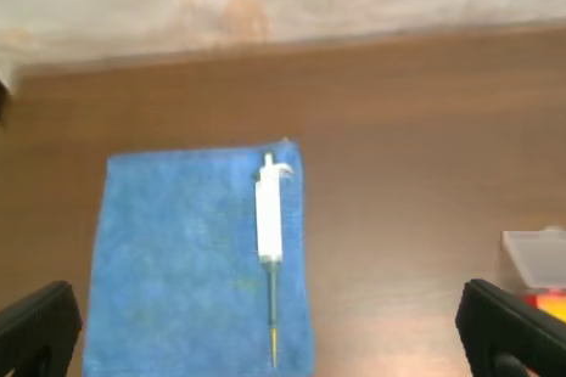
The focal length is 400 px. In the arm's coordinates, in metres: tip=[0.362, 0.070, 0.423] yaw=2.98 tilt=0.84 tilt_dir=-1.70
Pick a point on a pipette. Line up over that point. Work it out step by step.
Pipette: pixel (269, 243)
Going straight down, the gripper lands at: (286, 314)
Offset right in the image ≈ -0.022 m
Offset up in the image ≈ 0.083 m
Image right, in the arm's axes = (cos(yaw), sin(yaw)) = (cos(2.98), sin(2.98)) = (-0.987, 0.161)
Image up, in the arm's axes = (-sin(yaw), cos(yaw)) = (-0.161, -0.987)
Move = offset right × image right + offset up × image up = -0.022 × (-0.987, 0.161) + 0.083 × (-0.161, -0.987) = (0.008, -0.085) m
New position = tip + move = (0.362, 0.070) + (0.008, -0.085) = (0.370, -0.015) m
Length of the move = √(0.008² + (-0.085)²) = 0.085 m
Lined up already (within 0.02 m)? 0.085 ≥ 0.02, so no
